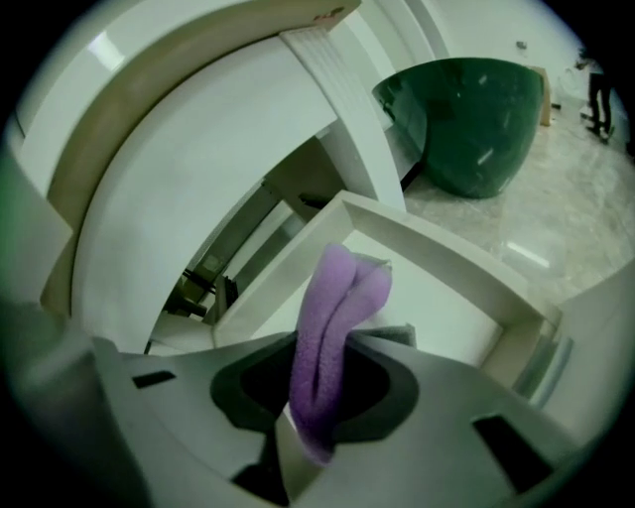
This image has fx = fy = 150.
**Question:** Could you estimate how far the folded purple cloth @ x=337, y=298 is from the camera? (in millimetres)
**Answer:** 99 mm

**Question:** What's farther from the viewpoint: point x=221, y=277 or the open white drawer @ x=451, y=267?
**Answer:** point x=221, y=277

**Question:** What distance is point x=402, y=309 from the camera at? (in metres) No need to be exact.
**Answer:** 0.14 m

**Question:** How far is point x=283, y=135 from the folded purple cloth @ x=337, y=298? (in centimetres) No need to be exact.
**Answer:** 12 cm

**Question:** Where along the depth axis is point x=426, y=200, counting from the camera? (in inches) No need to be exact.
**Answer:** 30 in

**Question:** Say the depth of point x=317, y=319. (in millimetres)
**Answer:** 93 mm

